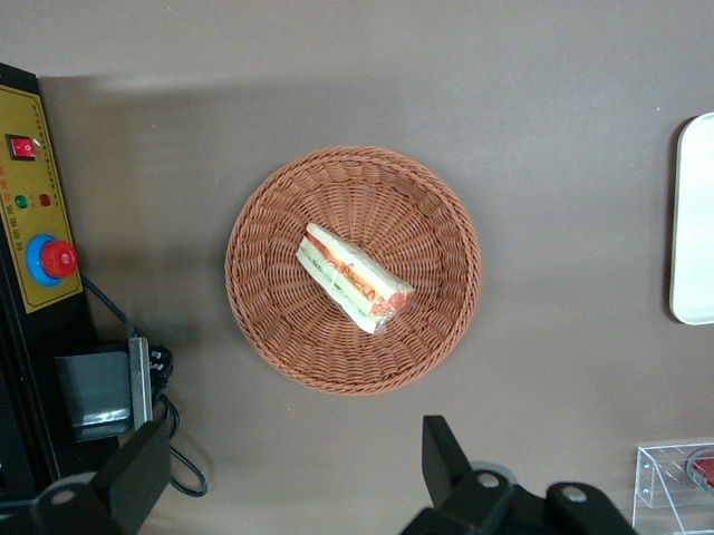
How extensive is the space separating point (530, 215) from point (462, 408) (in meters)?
0.275

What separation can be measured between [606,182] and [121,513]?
58.6 centimetres

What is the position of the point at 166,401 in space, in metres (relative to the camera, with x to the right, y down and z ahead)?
(-0.262, 0.175, 0.584)

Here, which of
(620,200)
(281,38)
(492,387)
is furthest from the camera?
(492,387)

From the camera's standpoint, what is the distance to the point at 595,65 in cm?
50.3

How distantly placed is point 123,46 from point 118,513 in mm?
546

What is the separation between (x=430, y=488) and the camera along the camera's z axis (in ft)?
0.446

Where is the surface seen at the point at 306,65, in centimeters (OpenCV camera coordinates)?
(-6.3, -24.2, 50.1)

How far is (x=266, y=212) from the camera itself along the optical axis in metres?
0.498

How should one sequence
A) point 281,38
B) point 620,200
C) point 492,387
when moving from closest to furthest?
point 281,38, point 620,200, point 492,387

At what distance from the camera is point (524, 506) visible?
0.101 m

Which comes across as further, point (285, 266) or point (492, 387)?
point (492, 387)

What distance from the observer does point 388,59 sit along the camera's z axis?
0.500m

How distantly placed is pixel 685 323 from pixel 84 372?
0.760 m

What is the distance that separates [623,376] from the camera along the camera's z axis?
589 mm

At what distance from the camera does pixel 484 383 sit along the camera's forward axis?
0.590 metres

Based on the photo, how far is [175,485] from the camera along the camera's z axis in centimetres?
61.4

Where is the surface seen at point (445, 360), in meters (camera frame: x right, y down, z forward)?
(0.115, 0.117, 0.581)

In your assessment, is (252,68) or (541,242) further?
(541,242)

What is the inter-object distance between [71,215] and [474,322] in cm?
52.9

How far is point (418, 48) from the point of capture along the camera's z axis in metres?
0.498

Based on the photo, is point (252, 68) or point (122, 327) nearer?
point (252, 68)

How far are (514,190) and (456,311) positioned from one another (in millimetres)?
168
